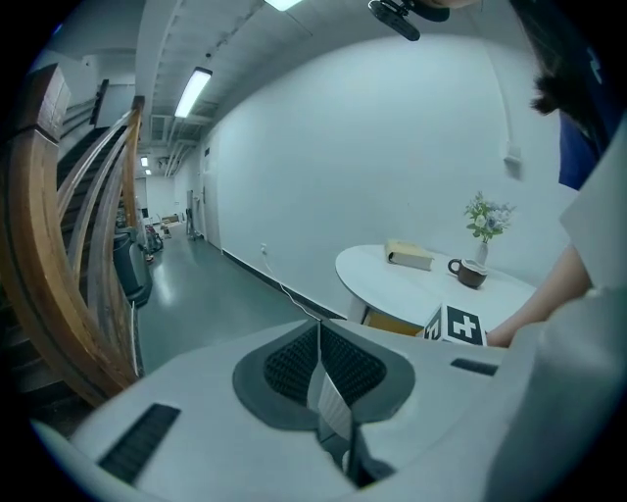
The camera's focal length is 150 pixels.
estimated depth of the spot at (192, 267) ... 167 cm
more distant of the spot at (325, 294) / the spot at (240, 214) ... the spot at (240, 214)
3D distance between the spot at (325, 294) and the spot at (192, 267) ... 184 cm
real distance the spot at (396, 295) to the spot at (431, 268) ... 29 cm
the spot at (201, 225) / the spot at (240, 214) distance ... 190 cm
